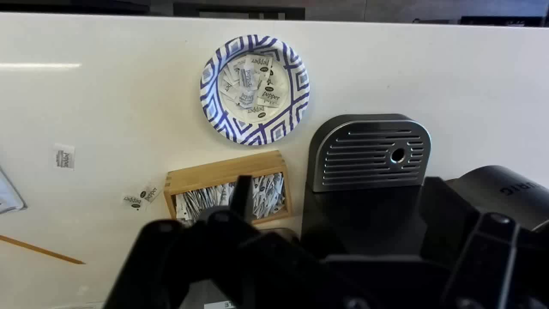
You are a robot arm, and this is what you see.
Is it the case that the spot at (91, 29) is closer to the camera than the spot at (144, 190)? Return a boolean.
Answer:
true
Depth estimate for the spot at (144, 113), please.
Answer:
44.0 cm
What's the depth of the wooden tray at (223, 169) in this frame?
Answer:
46.7 cm
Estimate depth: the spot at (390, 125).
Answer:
48.9 cm
